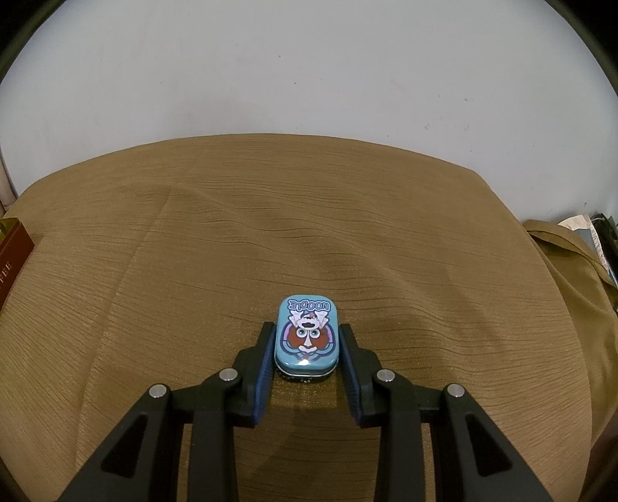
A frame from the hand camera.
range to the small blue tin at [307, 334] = 10 cm
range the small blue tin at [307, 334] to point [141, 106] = 44 cm
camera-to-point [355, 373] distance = 8 cm
